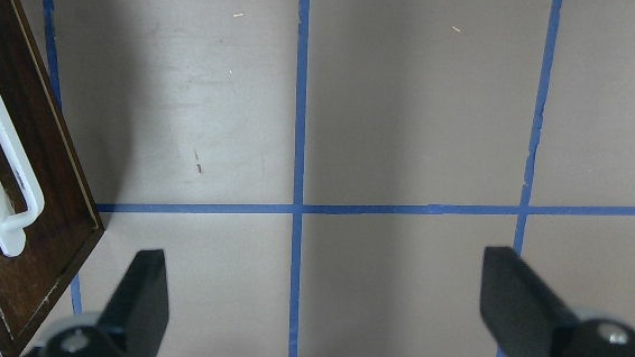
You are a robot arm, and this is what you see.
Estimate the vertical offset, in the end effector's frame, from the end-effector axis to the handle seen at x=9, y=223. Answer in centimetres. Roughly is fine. 7 down
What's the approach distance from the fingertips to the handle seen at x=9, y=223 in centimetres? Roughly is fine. 19
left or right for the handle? left
